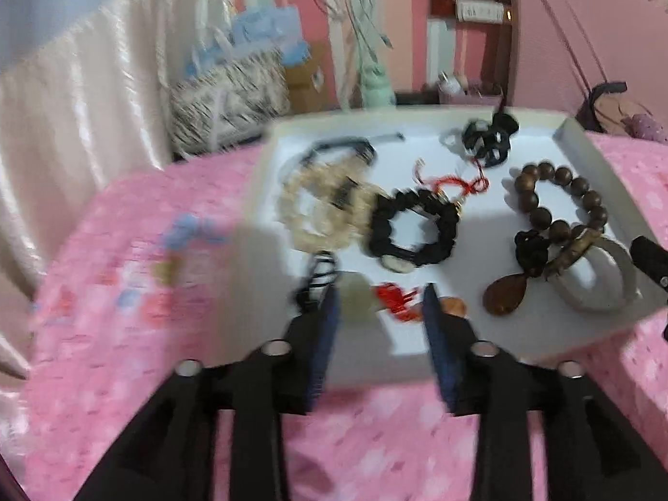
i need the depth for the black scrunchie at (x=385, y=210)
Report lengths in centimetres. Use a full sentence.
The range from the camera to the black scrunchie at (x=385, y=210) is 21.2 cm.
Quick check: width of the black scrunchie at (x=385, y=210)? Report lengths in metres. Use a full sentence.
The real-world width of the black scrunchie at (x=385, y=210) is close to 0.061 m.
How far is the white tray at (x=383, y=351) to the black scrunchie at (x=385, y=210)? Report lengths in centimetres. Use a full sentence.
The white tray at (x=383, y=351) and the black scrunchie at (x=385, y=210) are 9.7 cm apart.
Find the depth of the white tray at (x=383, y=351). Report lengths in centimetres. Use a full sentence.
The z-distance from the camera to the white tray at (x=383, y=351) is 16.8 cm.
